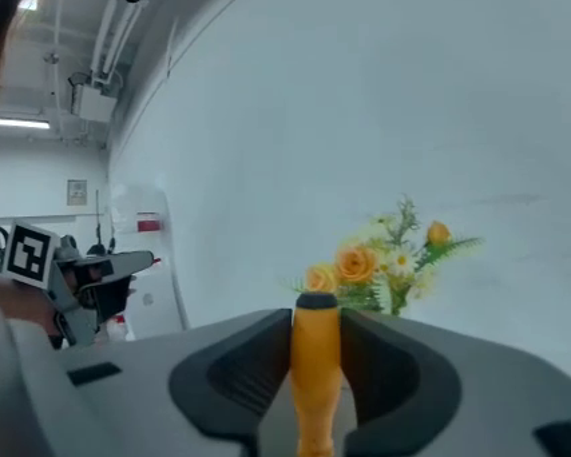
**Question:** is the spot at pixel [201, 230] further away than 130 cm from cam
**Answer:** No.

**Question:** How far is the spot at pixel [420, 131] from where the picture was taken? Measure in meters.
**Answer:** 0.287 m.

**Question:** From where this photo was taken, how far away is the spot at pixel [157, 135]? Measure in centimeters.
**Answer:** 110.7 cm.

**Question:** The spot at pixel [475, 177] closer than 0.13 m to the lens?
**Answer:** No.

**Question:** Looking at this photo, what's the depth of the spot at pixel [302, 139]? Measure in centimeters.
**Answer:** 44.8 cm.

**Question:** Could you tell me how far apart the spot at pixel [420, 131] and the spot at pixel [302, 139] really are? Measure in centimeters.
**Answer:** 26.0 cm.

